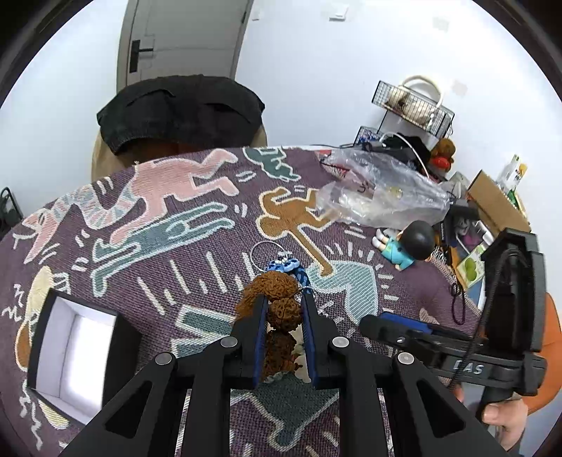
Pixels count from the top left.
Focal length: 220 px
[request] What is the depth value of the point seen at column 443, row 153 (cm)?
[reply] 49.9 centimeters
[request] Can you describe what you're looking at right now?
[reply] I see a surface covered with a patterned cloth, with a brown textured object by my black gripper, an open box on the left, clutter at the far right, and a hand holding a black device.
[request] Find the distance between the patterned woven cloth seen at column 197, row 225 and the camera. Report lengths in cm.
[reply] 29.2 centimeters
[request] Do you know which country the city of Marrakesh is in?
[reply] Marrakesh is in Morocco.
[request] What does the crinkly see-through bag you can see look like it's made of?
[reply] Clear plastic
[request] Figure out whether the spot at pixel column 414, row 262 or the point seen at column 409, row 244 is nearer the camera.
[reply] the point seen at column 409, row 244
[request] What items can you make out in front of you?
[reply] Patterned cloth, open box, plastic bag, wire basket, brown textured object
[request] What is the distance between the camera and the spot at pixel column 162, row 357 (cm)?
[reply] 6.5 centimeters
